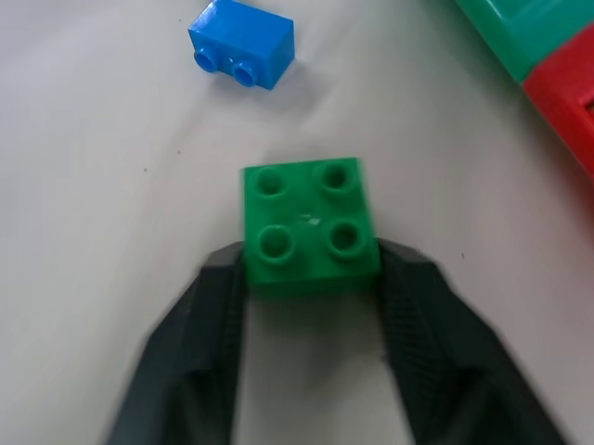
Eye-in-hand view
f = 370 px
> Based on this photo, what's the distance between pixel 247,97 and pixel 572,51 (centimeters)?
roughly 9.7 centimetres
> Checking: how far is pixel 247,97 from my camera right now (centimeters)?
roughly 13.3 centimetres
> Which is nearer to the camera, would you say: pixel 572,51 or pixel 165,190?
pixel 572,51
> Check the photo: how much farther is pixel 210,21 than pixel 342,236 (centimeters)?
roughly 3.8 centimetres
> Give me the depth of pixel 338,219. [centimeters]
roughly 8.2 centimetres
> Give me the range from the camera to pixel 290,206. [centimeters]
roughly 8.6 centimetres
